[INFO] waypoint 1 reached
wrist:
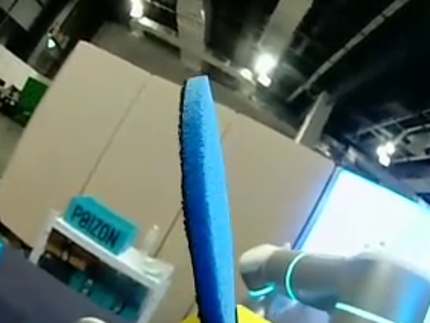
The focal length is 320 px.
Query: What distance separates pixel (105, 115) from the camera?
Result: 2.4 m
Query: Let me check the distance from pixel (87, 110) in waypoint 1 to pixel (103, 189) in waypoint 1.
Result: 0.7 m
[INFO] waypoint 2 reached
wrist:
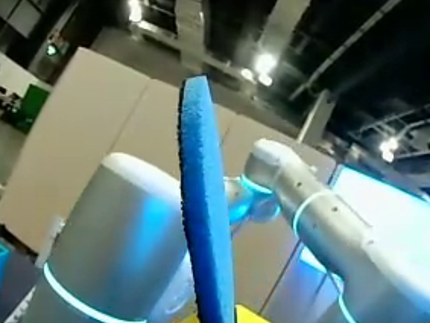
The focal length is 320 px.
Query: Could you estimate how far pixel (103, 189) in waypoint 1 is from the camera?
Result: 2.3 m
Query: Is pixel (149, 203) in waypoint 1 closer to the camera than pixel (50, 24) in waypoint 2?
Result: Yes
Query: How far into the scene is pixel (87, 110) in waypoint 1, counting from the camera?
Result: 2.4 m
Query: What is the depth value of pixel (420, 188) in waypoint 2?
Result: 6.8 m
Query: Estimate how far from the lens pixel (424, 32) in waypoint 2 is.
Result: 3.7 m
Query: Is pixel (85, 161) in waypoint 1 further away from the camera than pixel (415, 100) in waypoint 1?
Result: No
